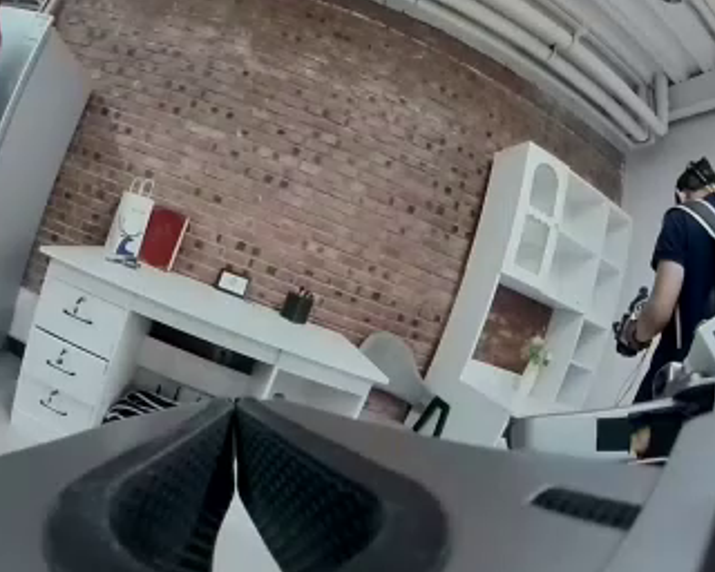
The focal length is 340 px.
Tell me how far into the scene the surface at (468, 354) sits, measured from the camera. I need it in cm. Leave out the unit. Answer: 162.6
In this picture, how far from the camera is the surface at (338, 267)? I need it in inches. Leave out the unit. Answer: 64.8
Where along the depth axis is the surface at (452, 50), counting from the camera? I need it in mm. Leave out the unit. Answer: 1749
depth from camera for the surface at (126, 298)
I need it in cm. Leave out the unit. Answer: 86.1
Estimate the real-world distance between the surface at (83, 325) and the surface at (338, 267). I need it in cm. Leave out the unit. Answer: 113.6
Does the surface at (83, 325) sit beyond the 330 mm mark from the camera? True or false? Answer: True.
